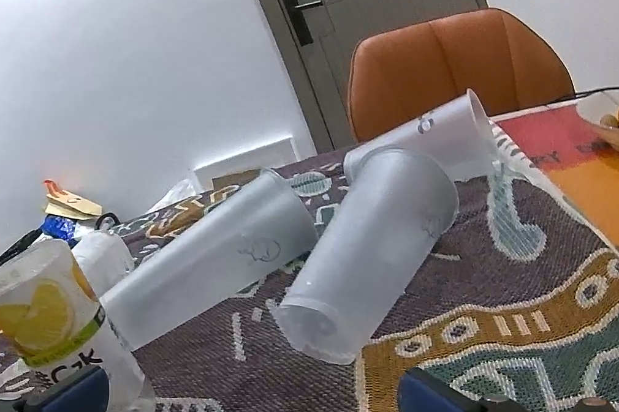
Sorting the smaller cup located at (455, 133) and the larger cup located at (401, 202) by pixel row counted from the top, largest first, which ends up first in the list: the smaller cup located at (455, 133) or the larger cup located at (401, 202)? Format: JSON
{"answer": "the larger cup"}

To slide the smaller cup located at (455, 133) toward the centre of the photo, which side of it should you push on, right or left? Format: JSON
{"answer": "right"}

